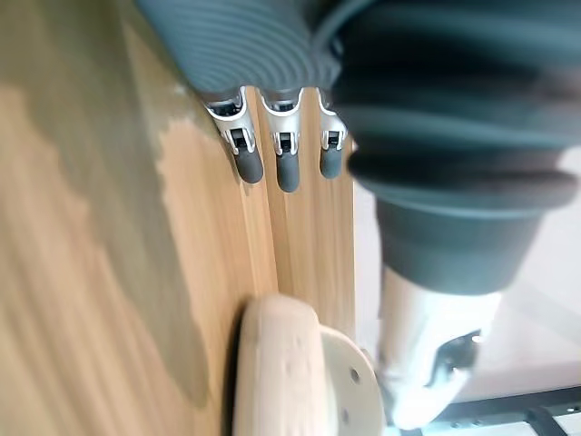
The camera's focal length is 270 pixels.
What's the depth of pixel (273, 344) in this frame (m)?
0.120
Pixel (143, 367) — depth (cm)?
6.4
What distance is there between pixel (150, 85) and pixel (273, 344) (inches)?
4.1
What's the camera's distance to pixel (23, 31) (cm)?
3.6
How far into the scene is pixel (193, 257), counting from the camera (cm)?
8.5
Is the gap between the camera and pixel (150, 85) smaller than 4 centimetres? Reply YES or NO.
NO
